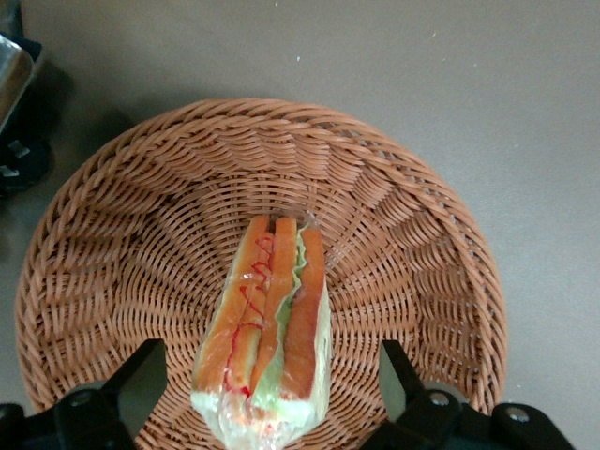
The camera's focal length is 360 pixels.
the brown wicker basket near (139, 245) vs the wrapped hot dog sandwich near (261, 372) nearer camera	wrapped hot dog sandwich
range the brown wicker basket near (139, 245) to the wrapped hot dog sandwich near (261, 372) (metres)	0.158
